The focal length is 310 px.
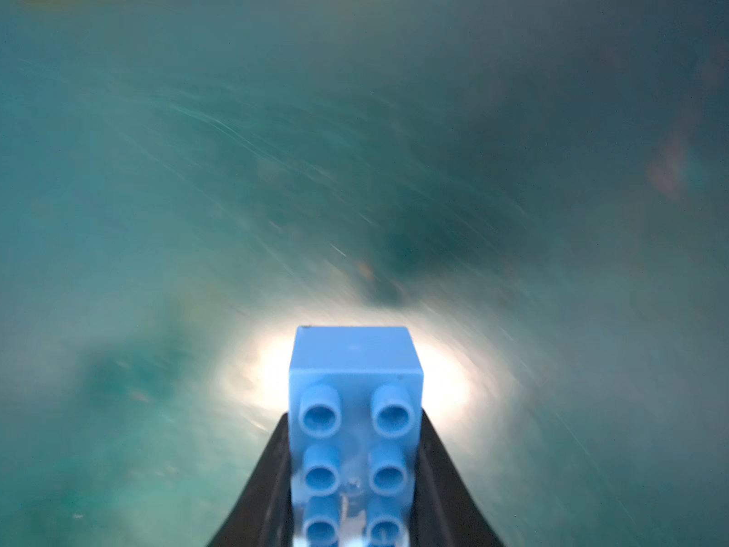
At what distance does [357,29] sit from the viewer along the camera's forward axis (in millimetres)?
140

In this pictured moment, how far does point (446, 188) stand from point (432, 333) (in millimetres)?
70

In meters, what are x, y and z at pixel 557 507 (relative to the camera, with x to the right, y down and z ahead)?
(0.099, 0.113, 0.177)

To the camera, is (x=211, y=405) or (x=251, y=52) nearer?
(x=251, y=52)

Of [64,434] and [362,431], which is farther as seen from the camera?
[64,434]

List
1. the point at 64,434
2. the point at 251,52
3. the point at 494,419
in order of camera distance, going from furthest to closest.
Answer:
the point at 64,434, the point at 494,419, the point at 251,52

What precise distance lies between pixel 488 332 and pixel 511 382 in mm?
27

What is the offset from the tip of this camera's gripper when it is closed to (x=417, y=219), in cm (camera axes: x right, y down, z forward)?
(3.5, -7.1, 5.8)

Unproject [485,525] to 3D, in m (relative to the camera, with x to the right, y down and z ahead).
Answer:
(0.022, 0.044, 0.062)

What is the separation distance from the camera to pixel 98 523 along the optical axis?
226 mm

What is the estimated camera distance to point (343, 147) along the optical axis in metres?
0.152

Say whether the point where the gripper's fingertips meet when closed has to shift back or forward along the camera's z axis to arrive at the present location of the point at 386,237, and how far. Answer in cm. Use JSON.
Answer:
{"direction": "forward", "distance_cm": 6.2}

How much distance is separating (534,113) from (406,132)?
0.056 meters

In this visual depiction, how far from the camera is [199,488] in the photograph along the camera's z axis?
0.206 m

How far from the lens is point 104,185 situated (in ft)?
0.562

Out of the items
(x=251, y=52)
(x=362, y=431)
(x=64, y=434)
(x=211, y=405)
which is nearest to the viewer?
(x=362, y=431)

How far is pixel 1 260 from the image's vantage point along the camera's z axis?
0.191 metres

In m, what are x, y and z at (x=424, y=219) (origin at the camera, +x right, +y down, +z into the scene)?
(0.029, -0.026, 0.155)

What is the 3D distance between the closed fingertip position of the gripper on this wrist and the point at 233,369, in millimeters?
114

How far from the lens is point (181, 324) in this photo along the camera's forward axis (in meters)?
0.183

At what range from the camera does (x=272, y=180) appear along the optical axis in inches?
6.27

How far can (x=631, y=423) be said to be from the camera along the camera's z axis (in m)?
0.163

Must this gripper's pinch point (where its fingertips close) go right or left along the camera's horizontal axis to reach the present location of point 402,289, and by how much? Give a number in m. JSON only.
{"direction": "right", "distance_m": 0.028}

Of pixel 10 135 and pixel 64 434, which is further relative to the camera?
pixel 64 434

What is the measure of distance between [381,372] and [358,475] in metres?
0.026

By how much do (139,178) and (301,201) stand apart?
0.333ft

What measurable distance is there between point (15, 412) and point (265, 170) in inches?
10.47
